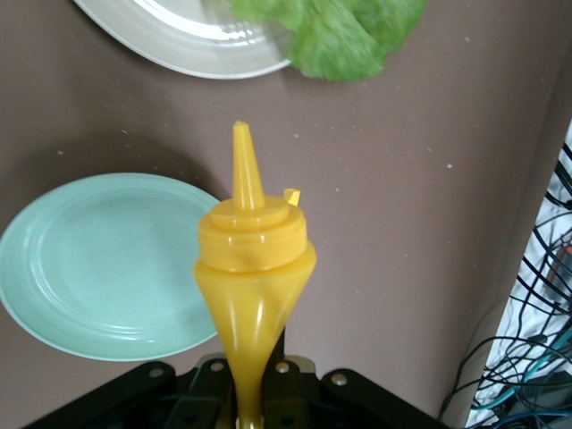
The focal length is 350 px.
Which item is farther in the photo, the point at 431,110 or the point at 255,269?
the point at 431,110

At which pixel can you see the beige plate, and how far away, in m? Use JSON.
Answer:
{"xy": [179, 40], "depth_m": 0.225}

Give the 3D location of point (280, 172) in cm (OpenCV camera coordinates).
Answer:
(-0.7, -3.9, 30.7)

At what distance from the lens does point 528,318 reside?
57.7 centimetres

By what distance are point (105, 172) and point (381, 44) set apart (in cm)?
22.5

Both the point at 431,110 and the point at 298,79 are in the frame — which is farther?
the point at 431,110

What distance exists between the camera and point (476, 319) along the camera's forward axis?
0.534 meters

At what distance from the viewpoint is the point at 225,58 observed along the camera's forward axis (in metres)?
0.232

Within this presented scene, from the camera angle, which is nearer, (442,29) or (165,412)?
(165,412)

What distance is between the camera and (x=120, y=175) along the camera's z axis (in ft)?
0.788

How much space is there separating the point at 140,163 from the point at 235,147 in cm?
17.7

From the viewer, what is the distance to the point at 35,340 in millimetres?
323

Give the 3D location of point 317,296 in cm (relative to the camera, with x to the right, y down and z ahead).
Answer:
(3.4, 9.3, 40.3)

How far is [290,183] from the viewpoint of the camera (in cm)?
31.5

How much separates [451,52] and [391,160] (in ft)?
0.341

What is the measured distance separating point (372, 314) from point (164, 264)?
273mm

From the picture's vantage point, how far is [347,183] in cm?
33.3

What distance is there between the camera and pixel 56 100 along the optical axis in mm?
230
